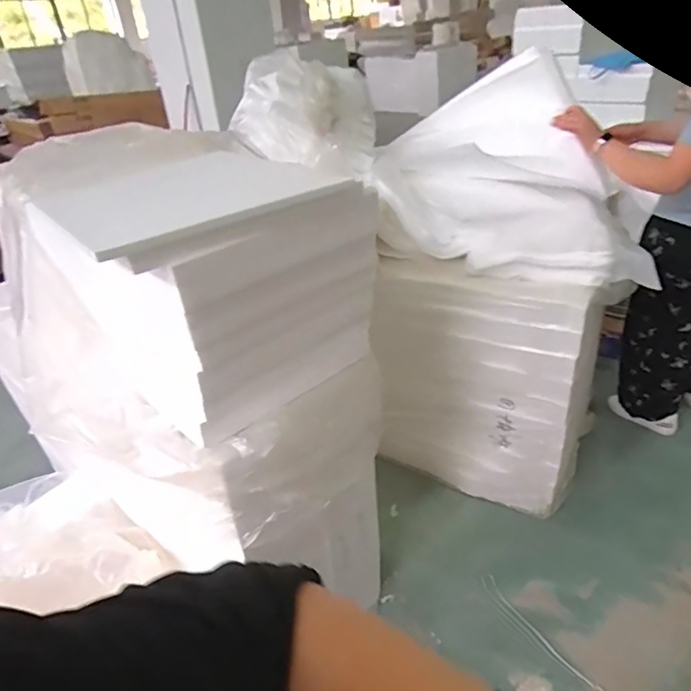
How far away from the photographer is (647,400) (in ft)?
6.454

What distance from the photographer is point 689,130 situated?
135.2 cm

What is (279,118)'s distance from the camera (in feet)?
4.987

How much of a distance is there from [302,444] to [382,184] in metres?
0.884

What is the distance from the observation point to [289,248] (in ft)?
2.533

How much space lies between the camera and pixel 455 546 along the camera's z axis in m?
1.750

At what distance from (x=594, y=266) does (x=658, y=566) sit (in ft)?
2.964

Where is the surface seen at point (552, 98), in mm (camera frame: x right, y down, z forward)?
(591, -703, 1491)

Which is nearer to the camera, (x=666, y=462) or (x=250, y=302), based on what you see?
(x=250, y=302)

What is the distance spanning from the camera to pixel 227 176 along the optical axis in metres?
1.049

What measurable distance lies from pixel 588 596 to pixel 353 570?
29.40 inches

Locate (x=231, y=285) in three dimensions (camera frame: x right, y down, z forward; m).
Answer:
(-0.162, -0.085, 0.740)

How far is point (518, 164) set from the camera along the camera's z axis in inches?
60.28

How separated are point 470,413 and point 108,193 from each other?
1.200 meters

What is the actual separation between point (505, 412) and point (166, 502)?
1058 millimetres

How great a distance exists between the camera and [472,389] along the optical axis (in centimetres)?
161.3

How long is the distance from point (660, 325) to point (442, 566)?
3.553 feet

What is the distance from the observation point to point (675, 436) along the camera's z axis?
6.592 feet

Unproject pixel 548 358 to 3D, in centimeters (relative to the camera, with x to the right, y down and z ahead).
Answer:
(55.9, 3.5, 144.4)

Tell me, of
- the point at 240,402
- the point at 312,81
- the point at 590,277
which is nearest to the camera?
the point at 240,402

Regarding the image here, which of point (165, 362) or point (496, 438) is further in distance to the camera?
point (496, 438)

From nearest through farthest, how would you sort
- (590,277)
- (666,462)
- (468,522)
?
(590,277)
(468,522)
(666,462)

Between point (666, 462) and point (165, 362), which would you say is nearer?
point (165, 362)
